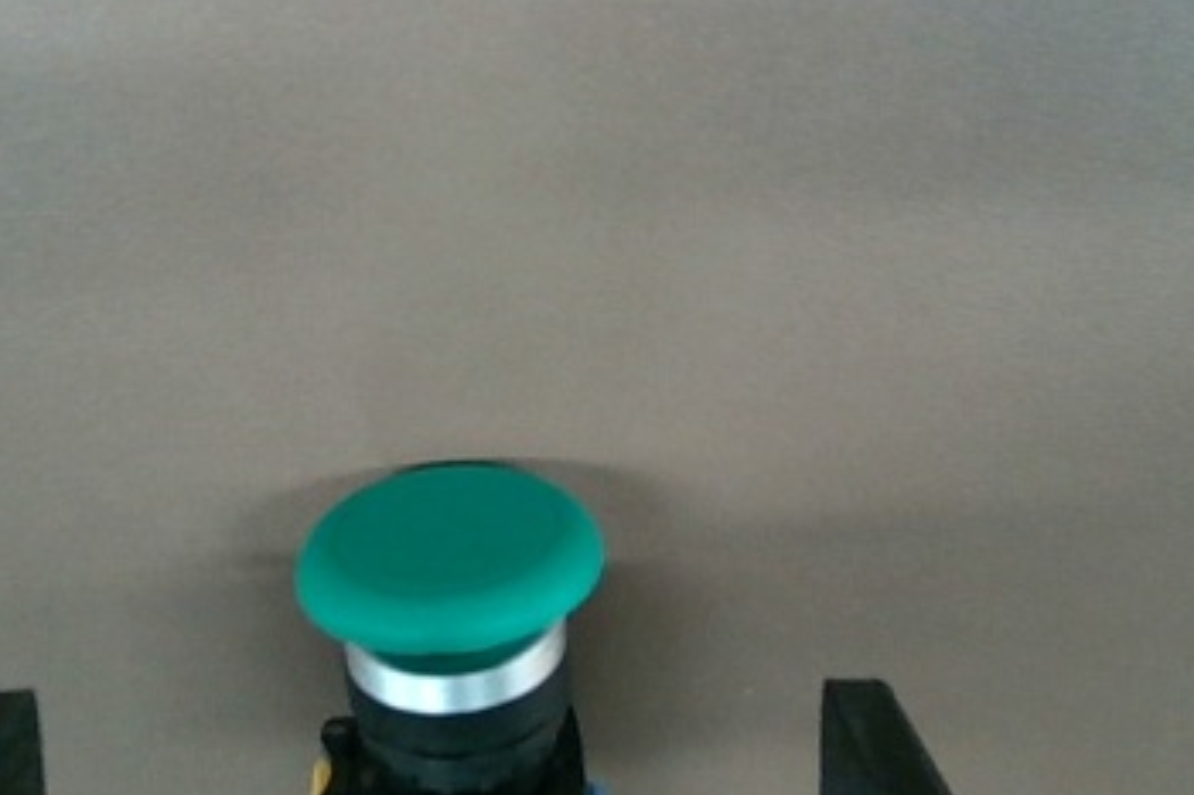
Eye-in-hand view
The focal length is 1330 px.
| true width of the green button | 0.04 m |
